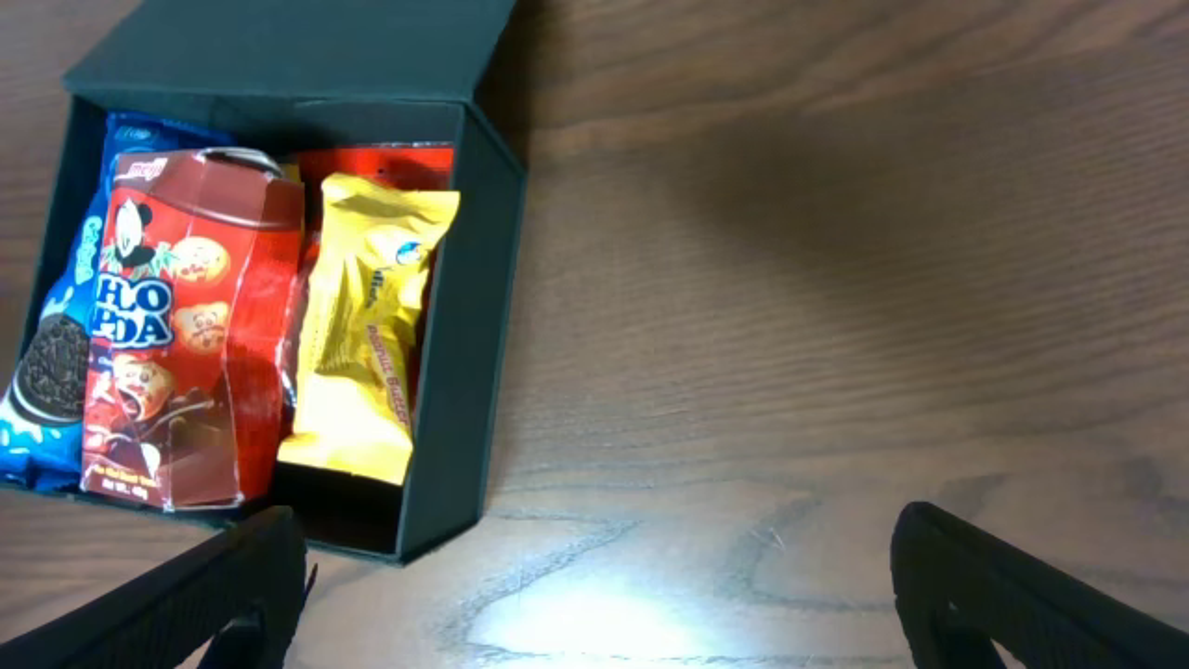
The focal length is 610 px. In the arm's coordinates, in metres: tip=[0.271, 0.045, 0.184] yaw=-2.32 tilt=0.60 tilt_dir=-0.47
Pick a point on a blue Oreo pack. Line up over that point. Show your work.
Blue Oreo pack: at (47, 389)
Going straight down, the gripper lands at: (665, 464)
Gap right in the image ≈ -0.246 m
Gap up in the image ≈ 0.031 m
Image right, in the arm's axes = (cos(yaw), sin(yaw)) = (cos(-2.32), sin(-2.32)) = (-0.681, -0.732)
Image up, in the arm's axes = (-sin(yaw), cos(yaw)) = (0.732, -0.681)
Move = gap right × image right + gap up × image up = -0.246 × (-0.681, -0.732) + 0.031 × (0.732, -0.681) = (0.190, 0.159) m
New position = tip + move = (0.271, 0.045) + (0.190, 0.159) = (0.461, 0.204) m
Length of the move = √(0.190² + 0.159²) = 0.248 m
Lined up before the move (within 0.02 m)? 0.248 ≥ 0.02, so no
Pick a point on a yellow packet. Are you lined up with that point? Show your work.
Yellow packet: at (385, 223)
Going straight down, the gripper lands at: (665, 464)
Gap right in the image ≈ -0.101 m
Gap up in the image ≈ 0.096 m
Image right, in the arm's axes = (cos(yaw), sin(yaw)) = (cos(-2.32), sin(-2.32)) = (-0.681, -0.732)
Image up, in the arm's axes = (-sin(yaw), cos(yaw)) = (0.732, -0.681)
Move = gap right × image right + gap up × image up = -0.101 × (-0.681, -0.732) + 0.096 × (0.732, -0.681) = (0.139, 0.009) m
New position = tip + move = (0.271, 0.045) + (0.139, 0.009) = (0.410, 0.054) m
Length of the move = √(0.139² + 0.009²) = 0.139 m
Lined up (within 0.02 m)? 0.139 ≥ 0.02, so no
